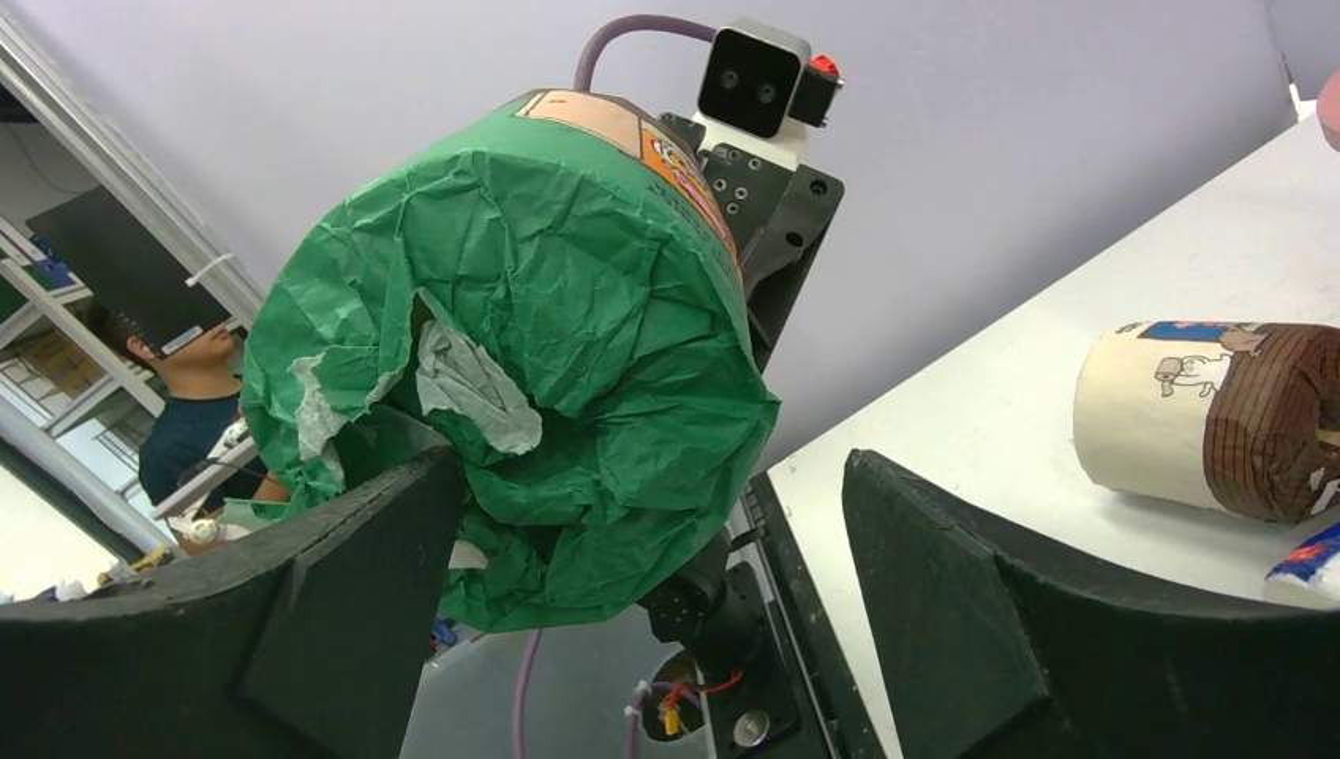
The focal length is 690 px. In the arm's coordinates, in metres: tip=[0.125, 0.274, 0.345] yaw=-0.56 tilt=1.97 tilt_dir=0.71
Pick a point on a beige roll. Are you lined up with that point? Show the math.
Beige roll: at (1203, 394)
Where the gripper would land if lowered straight down: (651, 462)
Error right in the image: about 0.209 m
Error up in the image: about 0.224 m
Image right, in the arm's axes = (cos(yaw), sin(yaw)) = (cos(-0.56), sin(-0.56)) = (0.847, -0.531)
Image up, in the arm's axes = (-sin(yaw), cos(yaw)) = (0.531, 0.847)
Move = error right * image right + error up * image up = 0.209 * (0.847, -0.531) + 0.224 * (0.531, 0.847) = (0.296, 0.079) m
Goal = tip + move = (0.125, 0.274) + (0.296, 0.079) = (0.421, 0.353) m
Distance to move = sqrt(0.296^2 + 0.079^2) = 0.306 m
Lined up (within 0.02 m)? 0.306 >= 0.02, so no
